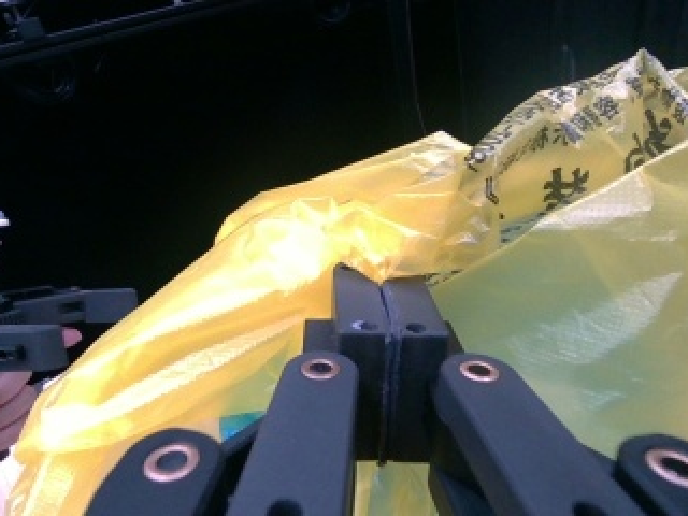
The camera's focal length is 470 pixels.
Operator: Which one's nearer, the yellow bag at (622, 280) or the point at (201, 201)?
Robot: The yellow bag at (622, 280).
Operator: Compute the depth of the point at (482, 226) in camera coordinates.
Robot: 13.3cm.
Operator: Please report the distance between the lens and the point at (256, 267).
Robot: 12.7cm.
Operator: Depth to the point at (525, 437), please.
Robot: 6.4cm.
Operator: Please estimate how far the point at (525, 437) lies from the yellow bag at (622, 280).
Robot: 8.8cm.
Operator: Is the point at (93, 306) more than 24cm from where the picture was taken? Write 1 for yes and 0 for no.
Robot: 1
